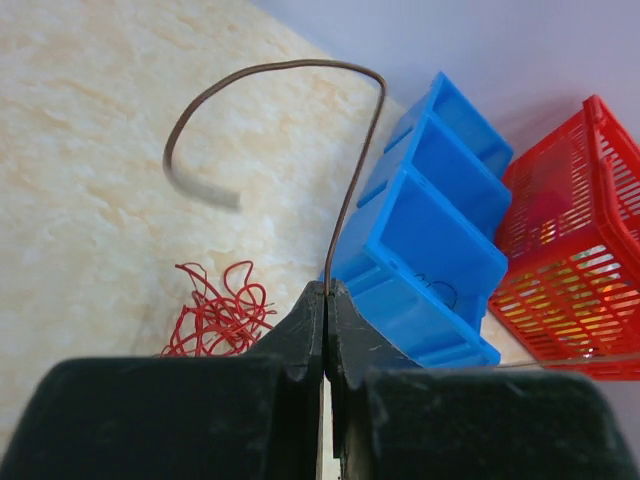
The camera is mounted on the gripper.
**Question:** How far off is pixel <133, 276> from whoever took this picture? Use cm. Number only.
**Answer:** 34.4

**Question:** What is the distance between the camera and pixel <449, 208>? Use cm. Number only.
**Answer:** 49.1

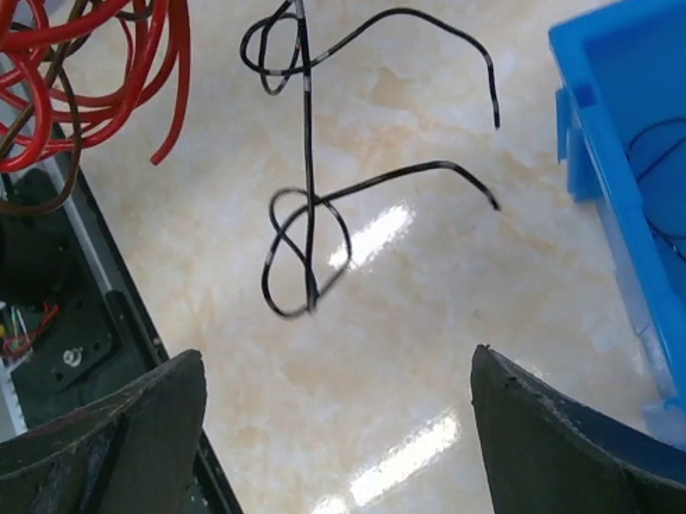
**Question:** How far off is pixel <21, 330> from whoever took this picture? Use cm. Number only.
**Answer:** 44.9

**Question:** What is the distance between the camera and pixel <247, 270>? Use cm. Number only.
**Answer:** 39.4

